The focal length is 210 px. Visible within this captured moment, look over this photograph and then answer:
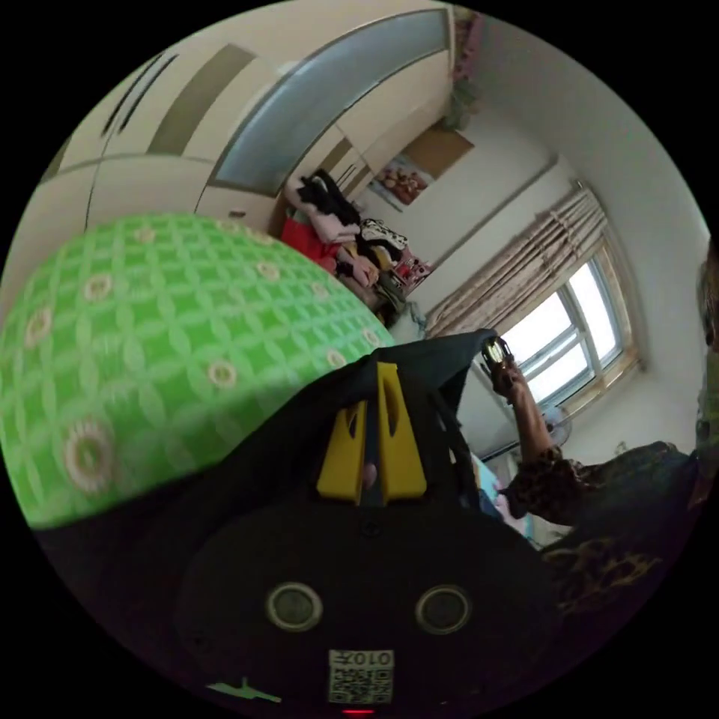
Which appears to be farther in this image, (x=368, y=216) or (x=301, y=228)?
(x=368, y=216)

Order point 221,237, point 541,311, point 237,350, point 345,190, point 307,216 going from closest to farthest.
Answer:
point 237,350, point 221,237, point 307,216, point 345,190, point 541,311

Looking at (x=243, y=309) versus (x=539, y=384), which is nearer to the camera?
(x=243, y=309)

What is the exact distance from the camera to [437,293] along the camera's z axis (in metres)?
2.374

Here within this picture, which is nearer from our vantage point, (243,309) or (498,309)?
(243,309)

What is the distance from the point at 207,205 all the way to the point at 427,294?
7.694 ft

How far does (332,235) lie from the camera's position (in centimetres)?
118.0

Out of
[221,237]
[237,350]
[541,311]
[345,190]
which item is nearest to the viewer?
[237,350]

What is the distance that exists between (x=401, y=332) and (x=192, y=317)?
200.8cm

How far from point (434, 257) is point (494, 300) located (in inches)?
34.83

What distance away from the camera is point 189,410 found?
0.901ft

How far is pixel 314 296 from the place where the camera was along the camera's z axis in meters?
0.769

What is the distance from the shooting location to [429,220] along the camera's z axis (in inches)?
82.28

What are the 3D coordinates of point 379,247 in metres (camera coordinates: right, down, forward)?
(0.169, -1.182, 1.880)

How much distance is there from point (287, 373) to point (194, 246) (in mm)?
509

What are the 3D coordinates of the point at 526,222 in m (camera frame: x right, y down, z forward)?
(1.922, -1.686, 1.634)

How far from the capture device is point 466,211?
6.217 ft

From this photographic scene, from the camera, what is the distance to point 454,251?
211.4 cm

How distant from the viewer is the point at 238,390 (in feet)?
1.190

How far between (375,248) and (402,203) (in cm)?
90.1

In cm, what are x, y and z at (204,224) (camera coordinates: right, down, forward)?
(-58.6, -53.2, 53.8)

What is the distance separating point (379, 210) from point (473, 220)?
115.5cm

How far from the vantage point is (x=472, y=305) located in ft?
7.058
